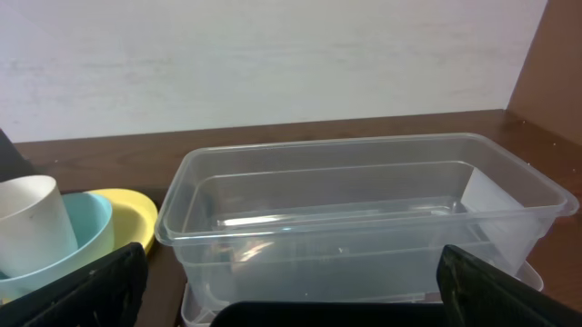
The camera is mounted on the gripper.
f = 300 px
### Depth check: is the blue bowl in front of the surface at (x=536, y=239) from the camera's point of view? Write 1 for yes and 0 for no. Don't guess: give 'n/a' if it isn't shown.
0

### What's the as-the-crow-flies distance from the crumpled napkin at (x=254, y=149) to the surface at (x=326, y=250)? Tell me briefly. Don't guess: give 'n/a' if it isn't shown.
n/a

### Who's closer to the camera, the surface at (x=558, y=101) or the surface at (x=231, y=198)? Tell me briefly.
That would be the surface at (x=231, y=198).

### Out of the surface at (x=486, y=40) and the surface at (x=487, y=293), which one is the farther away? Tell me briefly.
The surface at (x=486, y=40).

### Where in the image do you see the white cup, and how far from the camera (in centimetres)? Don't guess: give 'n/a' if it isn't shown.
(x=33, y=222), 25.3 centimetres

